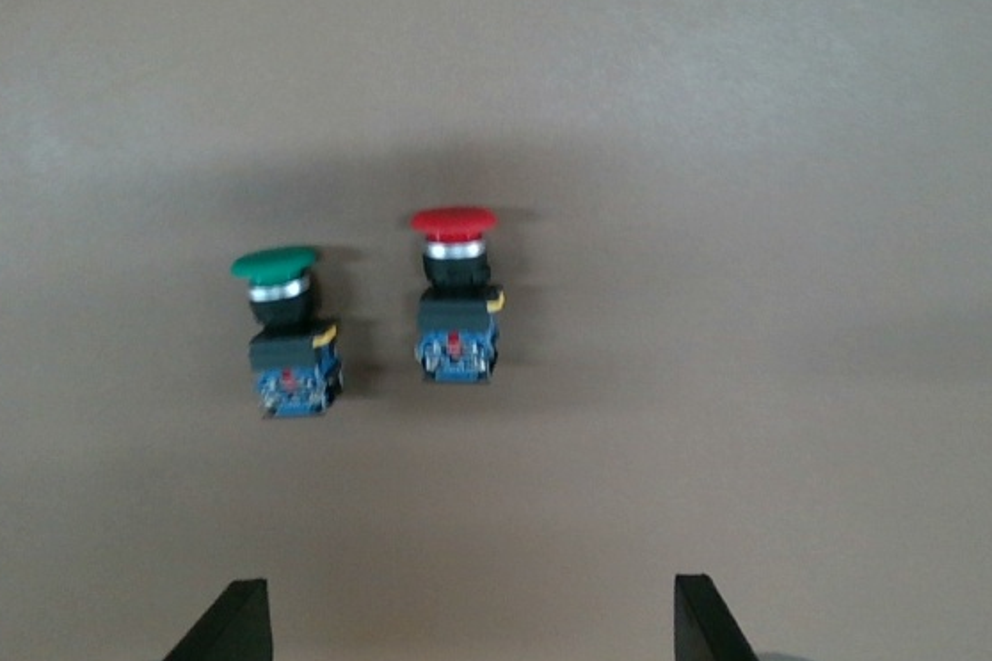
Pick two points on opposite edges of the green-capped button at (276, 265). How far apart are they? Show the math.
Actual size ≈ 3.6 cm
Edges: (231, 271), (313, 261)
Apparent size = √((313 − 231)² + (271 − 261)²) = 83 px
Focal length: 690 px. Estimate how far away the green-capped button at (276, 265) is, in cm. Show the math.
Distance from the camera = focal length × actual size / apparent size = 690 × 3.6 / 83 = 29.9 cm
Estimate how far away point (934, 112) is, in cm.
29.7
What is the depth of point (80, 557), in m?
0.41
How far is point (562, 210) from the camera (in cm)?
32.4
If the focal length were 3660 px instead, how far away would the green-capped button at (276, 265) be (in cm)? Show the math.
Distance from the camera = focal length × actual size / apparent size = 3660 × 3.6 / 83 = 158.7 cm
